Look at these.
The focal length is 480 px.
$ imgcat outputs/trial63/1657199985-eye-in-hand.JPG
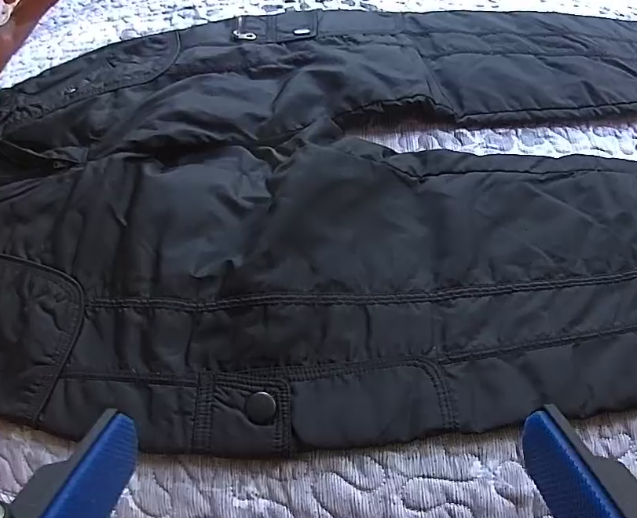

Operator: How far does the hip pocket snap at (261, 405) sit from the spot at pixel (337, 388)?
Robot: ~0.042m
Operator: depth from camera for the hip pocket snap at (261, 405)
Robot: ~0.249m
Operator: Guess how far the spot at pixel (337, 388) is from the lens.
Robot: ~0.255m
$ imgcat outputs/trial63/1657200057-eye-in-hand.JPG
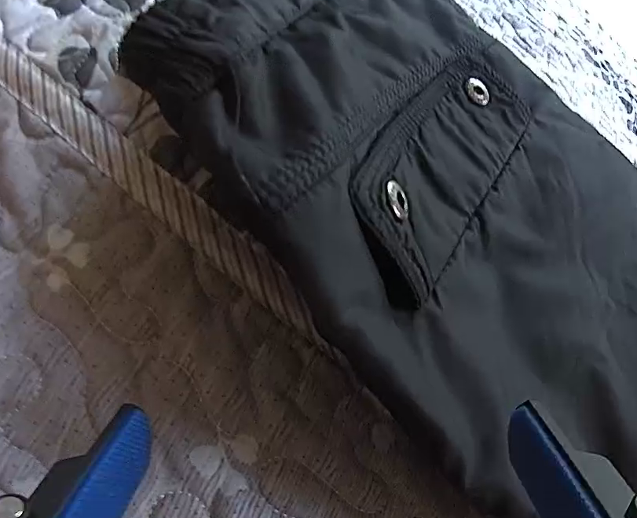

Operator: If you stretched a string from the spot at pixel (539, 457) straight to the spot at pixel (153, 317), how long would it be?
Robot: ~0.134m
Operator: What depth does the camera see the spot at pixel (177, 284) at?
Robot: ~0.175m
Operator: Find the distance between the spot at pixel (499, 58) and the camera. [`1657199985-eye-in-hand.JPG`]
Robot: ~0.407m
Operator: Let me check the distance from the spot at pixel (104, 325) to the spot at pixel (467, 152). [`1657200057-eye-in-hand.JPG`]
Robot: ~0.152m
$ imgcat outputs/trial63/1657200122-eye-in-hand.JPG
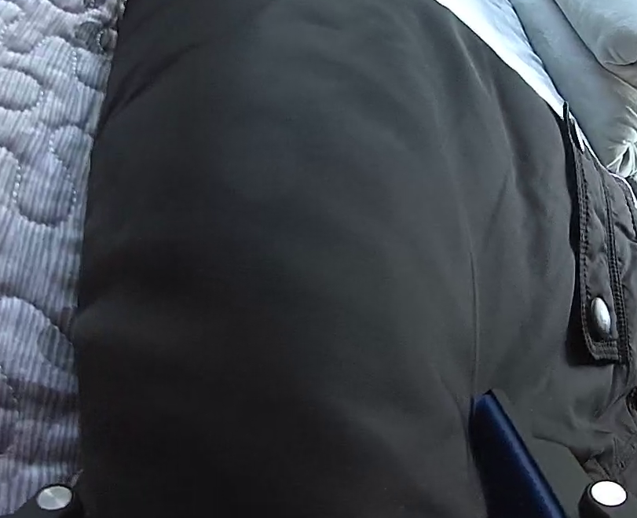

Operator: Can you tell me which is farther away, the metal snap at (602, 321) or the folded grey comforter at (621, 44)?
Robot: the folded grey comforter
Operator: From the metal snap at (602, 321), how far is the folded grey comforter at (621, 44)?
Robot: ~0.877m
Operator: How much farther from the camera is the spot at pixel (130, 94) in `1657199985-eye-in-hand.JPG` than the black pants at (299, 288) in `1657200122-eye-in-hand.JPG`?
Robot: 0.318m
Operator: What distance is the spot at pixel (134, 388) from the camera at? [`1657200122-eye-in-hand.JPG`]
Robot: ~0.074m
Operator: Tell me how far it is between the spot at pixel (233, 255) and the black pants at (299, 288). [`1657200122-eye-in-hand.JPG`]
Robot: ~0.012m
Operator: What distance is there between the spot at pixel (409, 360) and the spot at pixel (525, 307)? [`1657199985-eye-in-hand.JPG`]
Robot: ~0.081m
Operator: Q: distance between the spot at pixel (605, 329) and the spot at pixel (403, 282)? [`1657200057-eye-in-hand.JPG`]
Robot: ~0.105m
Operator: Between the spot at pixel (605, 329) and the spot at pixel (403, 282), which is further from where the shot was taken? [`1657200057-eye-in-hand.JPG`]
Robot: the spot at pixel (605, 329)
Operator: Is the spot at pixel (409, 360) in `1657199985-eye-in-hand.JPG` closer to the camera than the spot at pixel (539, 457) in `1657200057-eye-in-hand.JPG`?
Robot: no
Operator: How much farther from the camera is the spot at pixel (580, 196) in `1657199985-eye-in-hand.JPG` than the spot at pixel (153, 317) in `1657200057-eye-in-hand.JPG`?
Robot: 0.142m
